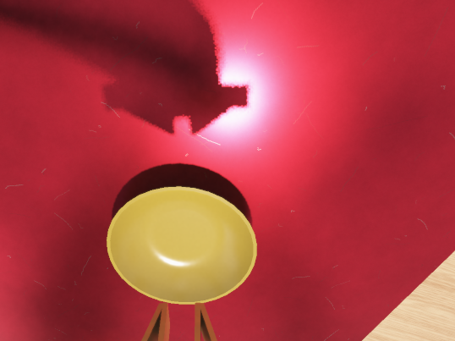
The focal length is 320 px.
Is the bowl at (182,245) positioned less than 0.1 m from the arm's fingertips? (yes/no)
No
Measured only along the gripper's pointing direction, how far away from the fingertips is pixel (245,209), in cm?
15.3 cm
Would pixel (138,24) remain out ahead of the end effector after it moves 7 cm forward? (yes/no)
Yes
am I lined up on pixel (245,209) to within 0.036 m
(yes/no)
No
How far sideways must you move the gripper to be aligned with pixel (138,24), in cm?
Left by 3.5 cm
